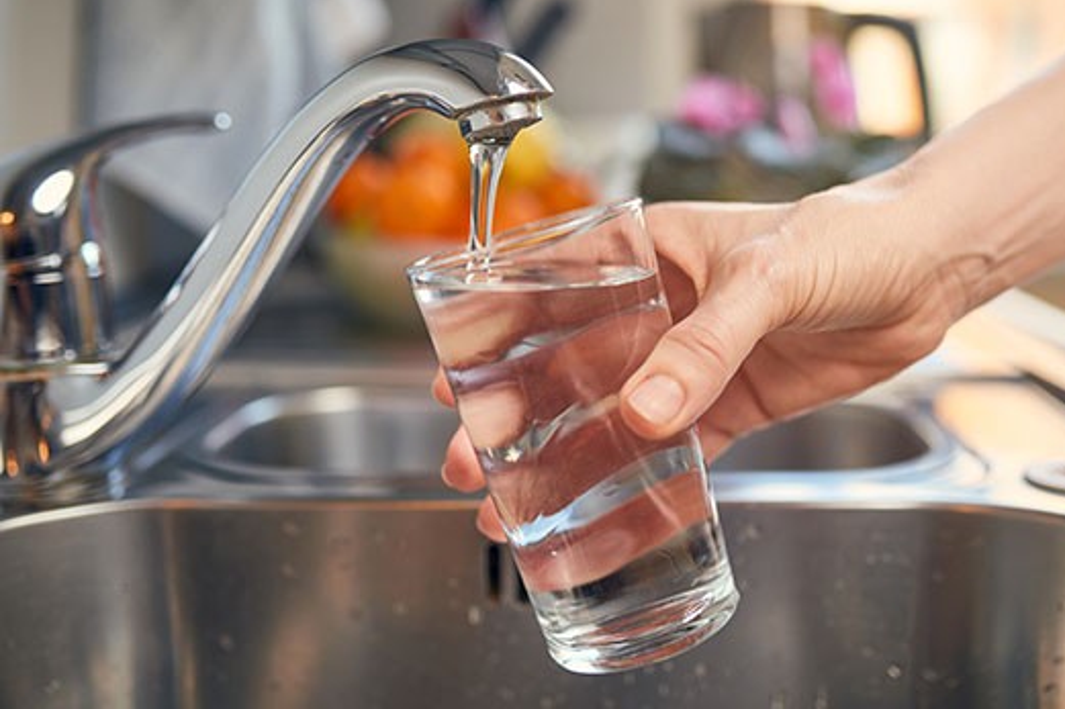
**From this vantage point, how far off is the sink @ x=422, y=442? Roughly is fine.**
I'd estimate 37 inches.

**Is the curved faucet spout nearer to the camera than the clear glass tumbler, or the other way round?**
the clear glass tumbler

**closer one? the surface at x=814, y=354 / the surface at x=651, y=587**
The nearer one is the surface at x=651, y=587.

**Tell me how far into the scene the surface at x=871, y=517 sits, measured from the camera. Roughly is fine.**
Depth: 30 inches.

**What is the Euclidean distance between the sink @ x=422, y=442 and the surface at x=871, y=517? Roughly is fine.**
Approximately 10 inches.

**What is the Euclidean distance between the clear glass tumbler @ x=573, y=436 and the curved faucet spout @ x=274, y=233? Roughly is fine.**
Straight line: 6 inches.

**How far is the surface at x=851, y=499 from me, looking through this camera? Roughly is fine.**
That's 30 inches.

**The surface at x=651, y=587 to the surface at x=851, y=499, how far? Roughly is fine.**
Around 6 inches.

